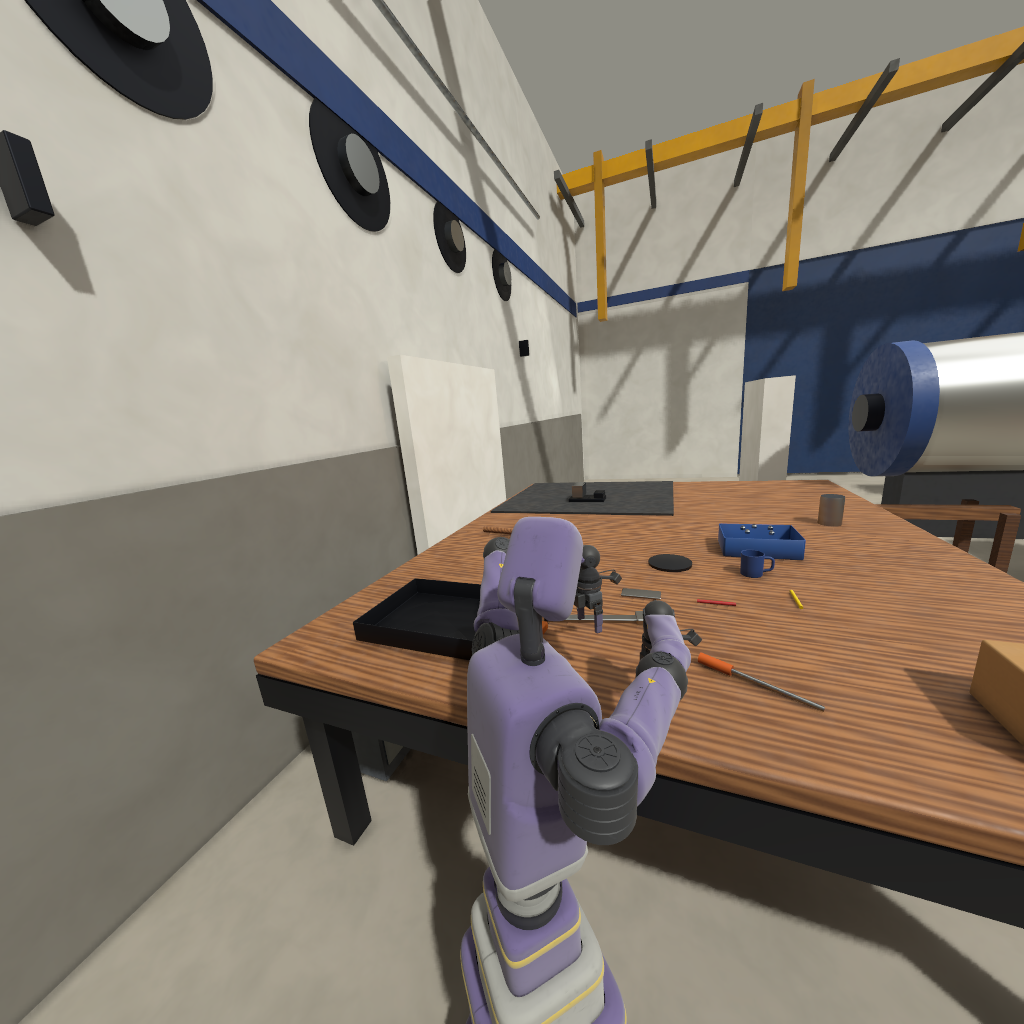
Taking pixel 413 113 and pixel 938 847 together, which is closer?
pixel 938 847

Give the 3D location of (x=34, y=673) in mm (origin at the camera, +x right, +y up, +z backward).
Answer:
(-1382, -467, -1123)

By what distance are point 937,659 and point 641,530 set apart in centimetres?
127.2

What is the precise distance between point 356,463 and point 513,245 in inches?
144.21

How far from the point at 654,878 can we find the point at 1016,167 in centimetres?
938.8

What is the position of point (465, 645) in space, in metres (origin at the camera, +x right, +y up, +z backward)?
(-0.138, -0.395, -1.149)

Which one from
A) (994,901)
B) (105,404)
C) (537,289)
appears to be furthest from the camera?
(537,289)

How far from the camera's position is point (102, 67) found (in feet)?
4.110

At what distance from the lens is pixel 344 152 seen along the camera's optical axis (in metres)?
2.115

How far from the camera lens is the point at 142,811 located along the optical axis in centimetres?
136.0

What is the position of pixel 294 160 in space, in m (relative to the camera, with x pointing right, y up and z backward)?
(-1.065, 1.721, -1.901)

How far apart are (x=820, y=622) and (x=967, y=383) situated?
230.2cm

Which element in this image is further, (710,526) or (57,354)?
(710,526)

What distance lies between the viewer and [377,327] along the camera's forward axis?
2.452 metres

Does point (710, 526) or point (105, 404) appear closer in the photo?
point (105, 404)

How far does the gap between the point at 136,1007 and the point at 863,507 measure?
3604mm

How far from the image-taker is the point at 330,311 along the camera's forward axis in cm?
211.3

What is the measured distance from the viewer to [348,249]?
2224mm

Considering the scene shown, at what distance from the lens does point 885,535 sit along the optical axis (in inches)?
71.24

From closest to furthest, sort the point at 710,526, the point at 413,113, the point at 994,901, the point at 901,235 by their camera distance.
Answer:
the point at 994,901 → the point at 710,526 → the point at 413,113 → the point at 901,235

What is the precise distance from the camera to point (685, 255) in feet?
22.138

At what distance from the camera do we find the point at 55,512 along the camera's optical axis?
1.157 meters

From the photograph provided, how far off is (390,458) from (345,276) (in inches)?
41.50
